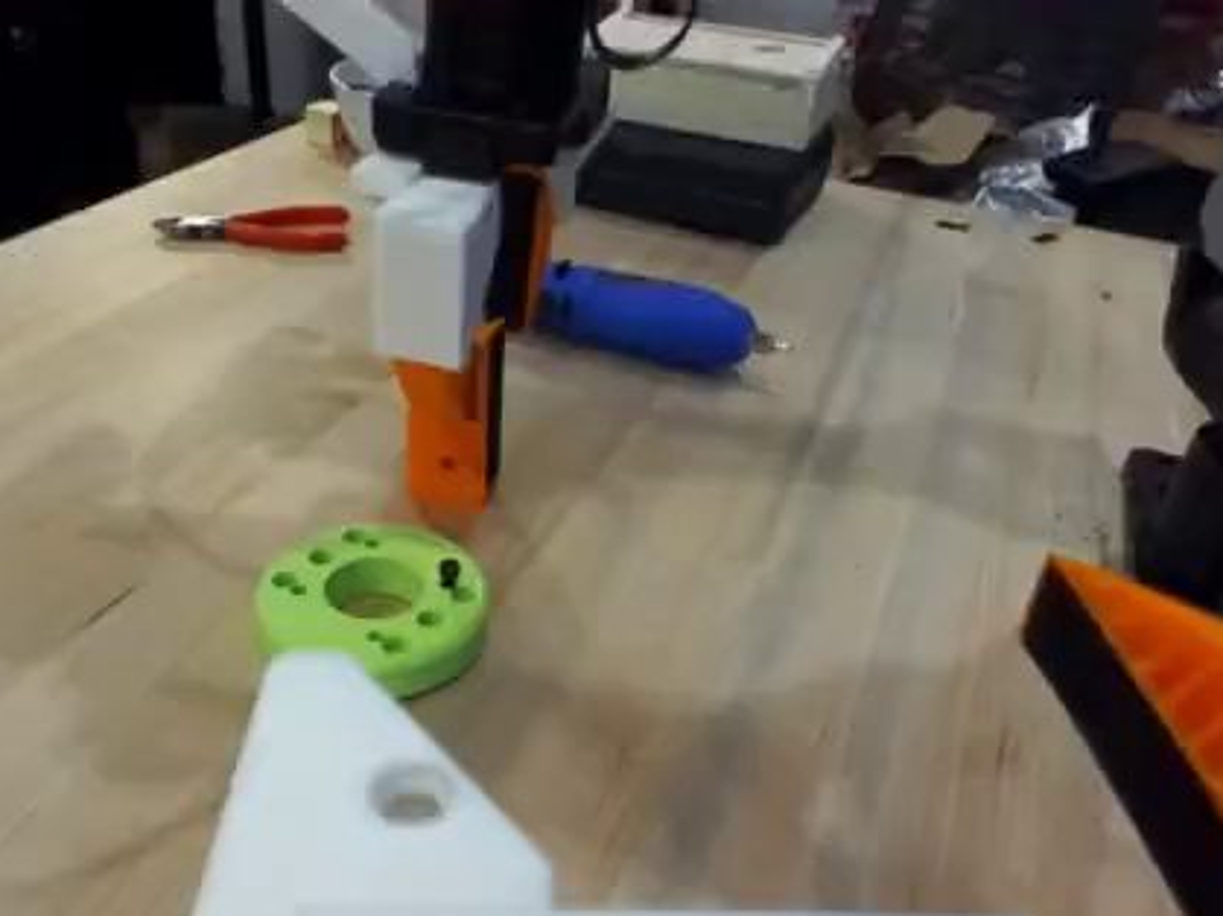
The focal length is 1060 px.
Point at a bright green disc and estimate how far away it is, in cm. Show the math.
Pixel: (372, 593)
Endpoints: (268, 567), (484, 637)
Size in the image = √((484 - 268)² + (637 - 567)²) = 227 px
Actual size ≈ 9.0 cm
Distance from the camera = focal length · actual size / size in the image = 1060 · 9.0 / 227 = 42.0 cm
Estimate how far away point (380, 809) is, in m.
0.135
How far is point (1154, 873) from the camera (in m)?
0.352
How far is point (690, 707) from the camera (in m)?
0.399
